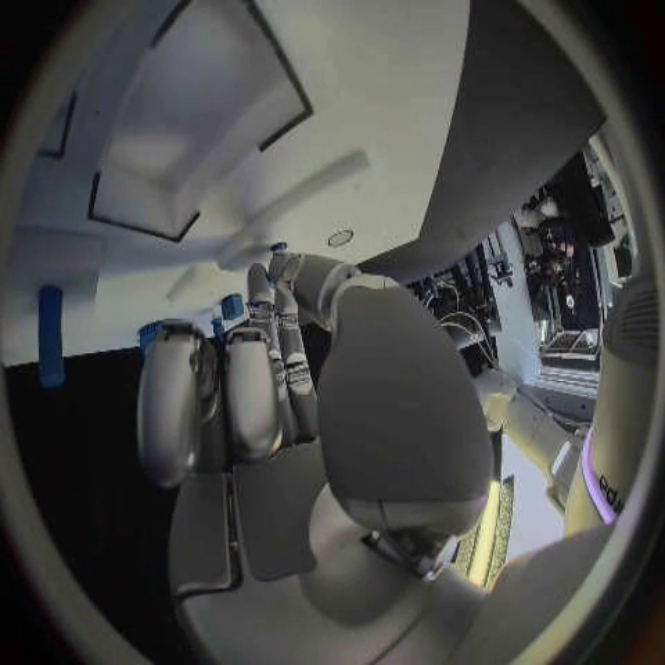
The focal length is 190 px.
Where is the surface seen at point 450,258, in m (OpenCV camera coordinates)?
(0.312, -0.149, 0.403)

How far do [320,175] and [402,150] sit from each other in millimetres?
49

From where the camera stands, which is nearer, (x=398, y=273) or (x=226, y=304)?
(x=226, y=304)

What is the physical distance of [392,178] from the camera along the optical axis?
102 mm

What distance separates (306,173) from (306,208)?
0.075ft

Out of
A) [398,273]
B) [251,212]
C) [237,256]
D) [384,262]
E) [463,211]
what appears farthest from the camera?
[398,273]

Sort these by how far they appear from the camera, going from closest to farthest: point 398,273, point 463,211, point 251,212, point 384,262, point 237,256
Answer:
point 251,212 < point 237,256 < point 463,211 < point 384,262 < point 398,273

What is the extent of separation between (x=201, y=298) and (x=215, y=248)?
75 millimetres

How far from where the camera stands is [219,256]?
4.50 inches

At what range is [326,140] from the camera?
67 mm

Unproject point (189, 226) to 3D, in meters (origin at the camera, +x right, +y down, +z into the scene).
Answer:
(-0.058, -0.035, 0.060)

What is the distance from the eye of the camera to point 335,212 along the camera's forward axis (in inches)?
4.64

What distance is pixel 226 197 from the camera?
0.073 m

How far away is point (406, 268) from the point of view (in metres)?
0.361

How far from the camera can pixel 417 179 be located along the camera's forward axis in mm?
108

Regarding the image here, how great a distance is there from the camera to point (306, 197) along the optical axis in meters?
0.094

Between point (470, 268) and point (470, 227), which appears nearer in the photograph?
point (470, 227)

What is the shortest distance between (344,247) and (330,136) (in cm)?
10.7

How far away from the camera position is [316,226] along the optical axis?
123 millimetres

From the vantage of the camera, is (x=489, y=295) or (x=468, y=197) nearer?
(x=468, y=197)

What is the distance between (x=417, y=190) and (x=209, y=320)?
0.851 feet

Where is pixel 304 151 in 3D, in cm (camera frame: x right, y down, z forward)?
(-1.1, -6.4, 6.8)

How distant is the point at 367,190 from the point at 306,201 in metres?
0.042
